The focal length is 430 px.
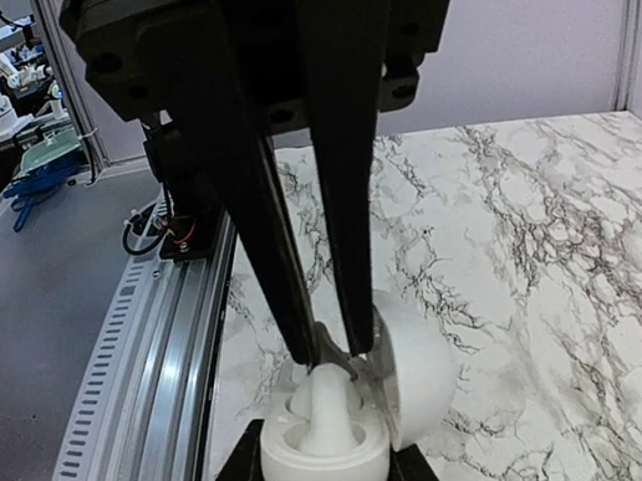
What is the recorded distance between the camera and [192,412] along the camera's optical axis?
32.6cm

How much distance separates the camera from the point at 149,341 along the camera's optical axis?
39.3 cm

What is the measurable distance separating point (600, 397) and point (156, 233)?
525mm

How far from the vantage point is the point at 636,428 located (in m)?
0.246

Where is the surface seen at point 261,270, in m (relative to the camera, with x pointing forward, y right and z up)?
(0.083, -0.011, -0.006)

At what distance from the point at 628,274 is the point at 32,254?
77.1cm

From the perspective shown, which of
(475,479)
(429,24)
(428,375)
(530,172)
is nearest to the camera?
(428,375)

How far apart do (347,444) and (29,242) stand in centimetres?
68.6

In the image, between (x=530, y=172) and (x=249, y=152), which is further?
(x=530, y=172)

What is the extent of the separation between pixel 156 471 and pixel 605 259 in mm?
466

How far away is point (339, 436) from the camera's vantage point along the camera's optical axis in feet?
0.229

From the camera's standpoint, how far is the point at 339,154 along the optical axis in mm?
79

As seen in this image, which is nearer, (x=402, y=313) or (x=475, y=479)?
(x=402, y=313)

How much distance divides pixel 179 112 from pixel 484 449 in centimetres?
29.7

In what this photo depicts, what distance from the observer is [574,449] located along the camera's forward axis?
25.0 centimetres

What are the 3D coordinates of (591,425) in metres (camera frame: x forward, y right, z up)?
(0.259, 0.203, -0.142)

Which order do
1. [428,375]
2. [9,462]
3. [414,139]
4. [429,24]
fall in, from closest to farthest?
[428,375]
[429,24]
[9,462]
[414,139]

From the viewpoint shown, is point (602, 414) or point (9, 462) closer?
point (602, 414)

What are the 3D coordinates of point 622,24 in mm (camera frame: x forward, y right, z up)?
(591, 566, 396)

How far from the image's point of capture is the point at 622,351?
30.0cm

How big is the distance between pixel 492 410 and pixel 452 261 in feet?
0.556

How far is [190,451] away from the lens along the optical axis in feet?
0.976

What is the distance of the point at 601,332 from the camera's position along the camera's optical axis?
12.63 inches
